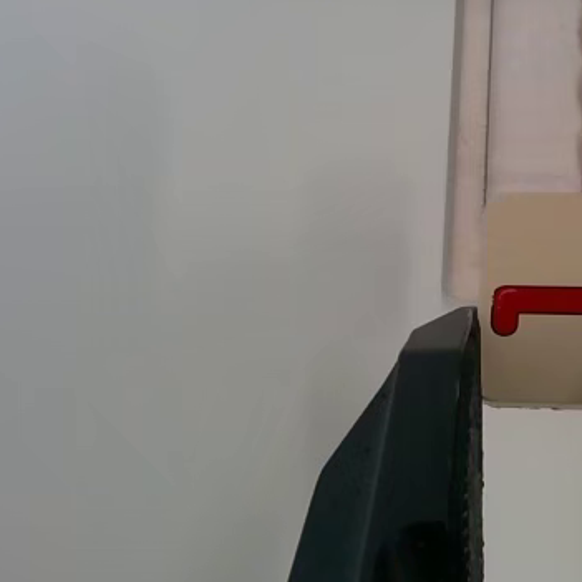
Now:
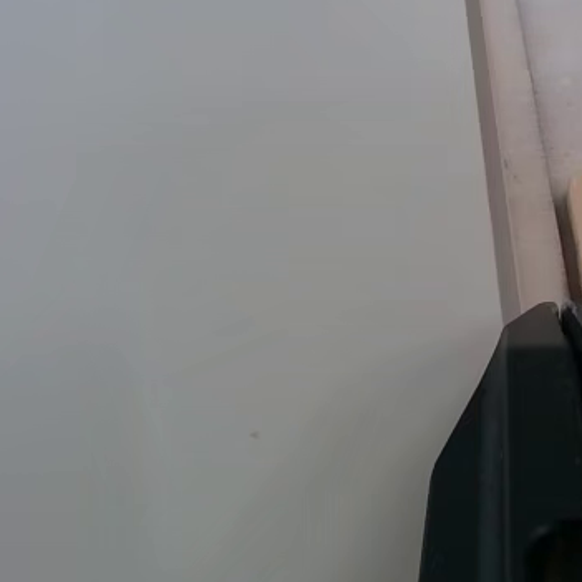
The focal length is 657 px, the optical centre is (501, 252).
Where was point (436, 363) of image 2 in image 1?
[400, 257]
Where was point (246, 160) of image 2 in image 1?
[294, 104]
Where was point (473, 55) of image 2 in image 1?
[453, 34]
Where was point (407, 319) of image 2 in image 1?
[386, 227]
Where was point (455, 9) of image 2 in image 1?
out of view
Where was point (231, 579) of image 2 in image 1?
[283, 357]
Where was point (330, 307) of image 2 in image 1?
[342, 214]
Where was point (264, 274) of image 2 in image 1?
[304, 187]
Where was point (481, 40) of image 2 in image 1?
[461, 21]
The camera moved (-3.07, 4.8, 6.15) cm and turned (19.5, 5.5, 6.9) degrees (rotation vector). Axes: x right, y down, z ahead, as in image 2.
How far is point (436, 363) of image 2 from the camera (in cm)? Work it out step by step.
Match in image 1: (400, 257)
Lens distortion: small
Corrected for the turn = (400, 257) rotated by (-19.5, -5.5, -6.9) degrees = (340, 510)
Disparity in y = 510 - 363 = 147 px
Pixels from centre = 510 - 252 = 258 px
Depth = (focal length · move down - pixels from centre · move ahead) / disparity = (657 · 4.8 - 258 · 6.15) / 147 = (3153.6 - 1586.7) / 147 = 1566.9 / 147 = 10.7 cm
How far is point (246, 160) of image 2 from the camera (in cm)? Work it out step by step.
Match in image 1: (294, 104)
Lens distortion: small
Corrected for the turn = (294, 104) rotated by (-19.5, -5.5, -6.9) degrees = (222, 359)
Disparity in y = 359 - 160 = 199 px
Pixels from centre = 359 - 252 = 107 px
Depth = (focal length · move down - pixels from centre · move ahead) / disparity = (657 · 4.8 - 107 · 6.15) / 199 = (3153.6 - 658.05) / 199 = 2495.55 / 199 = 12.5 cm
